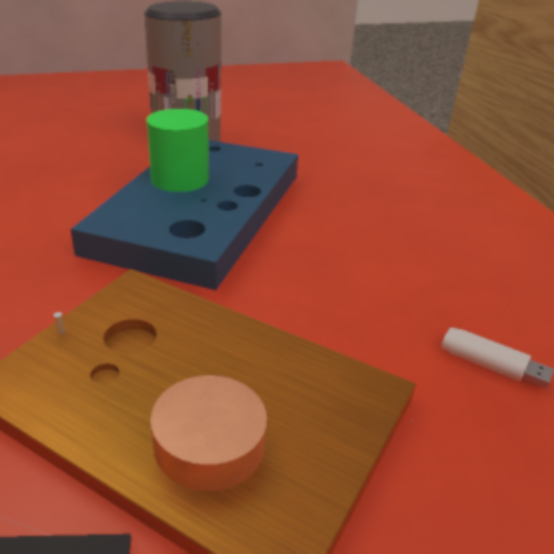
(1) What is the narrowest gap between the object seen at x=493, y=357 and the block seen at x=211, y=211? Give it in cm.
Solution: around 13.5 cm
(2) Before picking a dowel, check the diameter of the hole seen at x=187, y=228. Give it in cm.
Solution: around 2.4 cm
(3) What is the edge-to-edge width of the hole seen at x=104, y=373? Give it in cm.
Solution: around 1.4 cm
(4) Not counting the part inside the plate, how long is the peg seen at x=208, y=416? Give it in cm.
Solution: around 1.7 cm
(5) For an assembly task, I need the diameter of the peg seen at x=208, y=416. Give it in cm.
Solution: around 4.8 cm
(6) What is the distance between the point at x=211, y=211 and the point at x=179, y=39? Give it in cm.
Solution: around 17.1 cm
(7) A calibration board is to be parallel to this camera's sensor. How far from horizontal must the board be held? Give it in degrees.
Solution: around 56 deg
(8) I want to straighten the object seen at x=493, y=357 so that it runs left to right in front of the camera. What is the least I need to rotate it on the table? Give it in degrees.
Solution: around 32 deg
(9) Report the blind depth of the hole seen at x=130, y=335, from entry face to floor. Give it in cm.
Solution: around 0.7 cm
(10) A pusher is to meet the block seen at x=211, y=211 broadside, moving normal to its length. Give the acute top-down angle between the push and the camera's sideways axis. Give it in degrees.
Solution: around 15 deg
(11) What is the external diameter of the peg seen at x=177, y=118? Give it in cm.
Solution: around 4.4 cm
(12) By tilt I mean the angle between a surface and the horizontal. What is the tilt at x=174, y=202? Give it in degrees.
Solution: around 0 deg
